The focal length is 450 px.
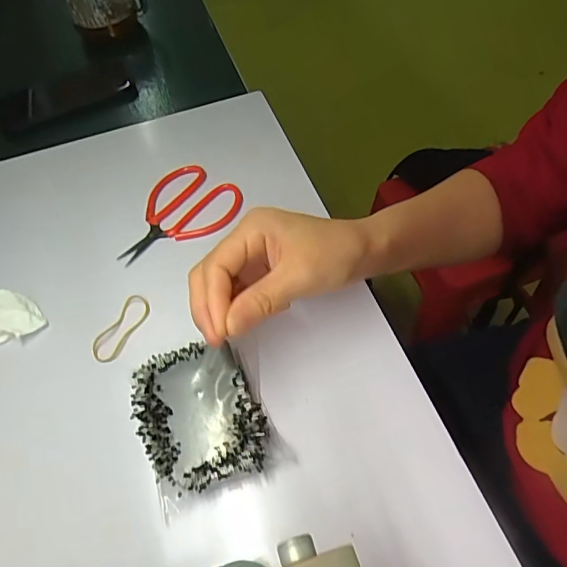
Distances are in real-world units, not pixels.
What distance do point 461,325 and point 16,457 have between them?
0.771 meters

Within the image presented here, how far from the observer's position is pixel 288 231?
0.270 metres

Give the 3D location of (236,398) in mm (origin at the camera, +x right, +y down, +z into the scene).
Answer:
(-30, 72, 284)

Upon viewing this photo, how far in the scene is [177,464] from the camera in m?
0.265

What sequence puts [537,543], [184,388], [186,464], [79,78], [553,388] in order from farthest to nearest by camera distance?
[79,78] > [537,543] > [553,388] > [184,388] > [186,464]

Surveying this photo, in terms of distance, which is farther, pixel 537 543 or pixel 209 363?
pixel 537 543

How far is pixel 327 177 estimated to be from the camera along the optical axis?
841 mm

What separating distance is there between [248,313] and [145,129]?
31.7cm

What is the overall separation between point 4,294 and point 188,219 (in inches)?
6.06

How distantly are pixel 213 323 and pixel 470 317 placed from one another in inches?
28.98

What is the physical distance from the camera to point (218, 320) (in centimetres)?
24.9

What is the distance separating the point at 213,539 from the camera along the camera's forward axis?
25.9 centimetres

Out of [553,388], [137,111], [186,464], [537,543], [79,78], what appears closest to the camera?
[186,464]

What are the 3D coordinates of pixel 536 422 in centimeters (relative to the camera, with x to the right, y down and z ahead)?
(20.9, 11.5, 37.5)

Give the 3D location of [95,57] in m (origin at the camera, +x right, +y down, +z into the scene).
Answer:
(-0.261, -0.314, 0.633)

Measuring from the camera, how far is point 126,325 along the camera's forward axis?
337 mm

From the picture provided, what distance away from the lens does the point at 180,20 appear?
826mm

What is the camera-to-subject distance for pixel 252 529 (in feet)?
0.858

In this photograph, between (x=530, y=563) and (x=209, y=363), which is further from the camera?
(x=530, y=563)

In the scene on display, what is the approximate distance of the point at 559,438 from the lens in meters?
0.354

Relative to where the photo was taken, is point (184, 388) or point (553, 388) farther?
point (553, 388)

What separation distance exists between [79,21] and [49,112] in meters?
0.165

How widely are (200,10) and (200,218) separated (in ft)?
2.135
